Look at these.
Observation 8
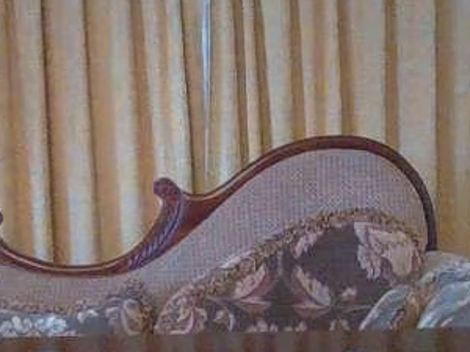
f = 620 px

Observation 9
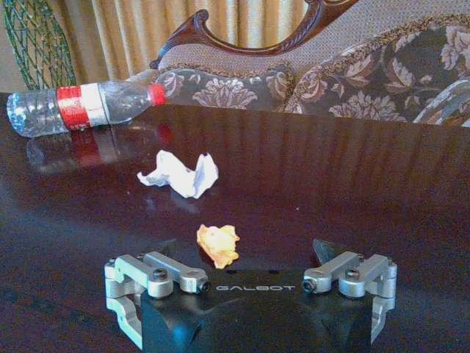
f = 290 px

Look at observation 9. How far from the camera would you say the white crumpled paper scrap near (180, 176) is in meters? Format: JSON {"value_m": 0.28}
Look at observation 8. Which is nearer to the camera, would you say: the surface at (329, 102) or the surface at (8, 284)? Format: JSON {"value": "surface at (8, 284)"}
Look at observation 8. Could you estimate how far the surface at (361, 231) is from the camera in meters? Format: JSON {"value_m": 1.63}
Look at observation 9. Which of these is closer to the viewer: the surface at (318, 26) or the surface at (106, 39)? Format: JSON {"value": "surface at (318, 26)"}
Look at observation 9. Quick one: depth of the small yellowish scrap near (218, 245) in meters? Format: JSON {"value_m": 0.22}
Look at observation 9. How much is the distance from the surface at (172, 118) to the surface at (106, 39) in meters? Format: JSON {"value_m": 2.26}
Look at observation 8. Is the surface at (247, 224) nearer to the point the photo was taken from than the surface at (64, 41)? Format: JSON {"value": true}
